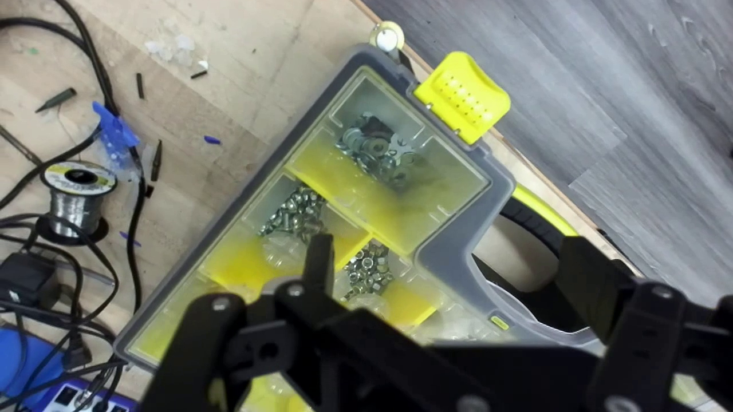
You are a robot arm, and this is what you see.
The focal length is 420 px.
- the yellow latch at [464, 96]_width (mm): 47
- greater camera distance (the solder spool at [77, 200], the yellow latch at [464, 96]): solder spool
- the solder spool at [77, 200] to the yellow latch at [464, 96] dist (mm): 319
